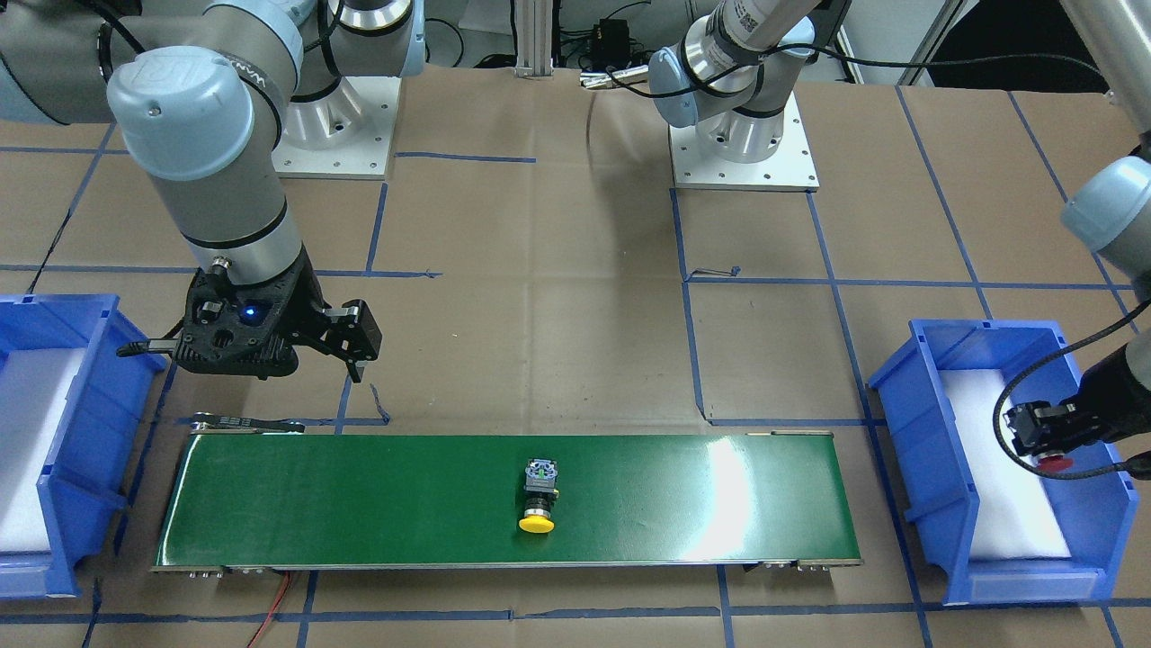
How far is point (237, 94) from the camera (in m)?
0.389
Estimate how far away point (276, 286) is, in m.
0.487
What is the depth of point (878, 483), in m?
0.835
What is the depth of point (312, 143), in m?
1.052
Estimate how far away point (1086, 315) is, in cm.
99.1
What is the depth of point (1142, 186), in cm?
51.2
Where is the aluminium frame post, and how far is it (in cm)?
(533, 18), 108.9 cm
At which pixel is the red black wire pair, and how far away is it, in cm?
(288, 578), 73.6 cm
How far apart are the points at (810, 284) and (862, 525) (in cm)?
37.2
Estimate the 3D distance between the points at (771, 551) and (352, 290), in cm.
68.2
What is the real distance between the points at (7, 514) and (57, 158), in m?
0.623
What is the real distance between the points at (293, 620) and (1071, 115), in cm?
157.3
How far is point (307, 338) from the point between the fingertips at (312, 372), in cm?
8.6
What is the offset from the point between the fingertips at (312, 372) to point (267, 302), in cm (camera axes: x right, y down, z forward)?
3.0, -6.3, -15.2
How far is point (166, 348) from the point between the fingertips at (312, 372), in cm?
17.6
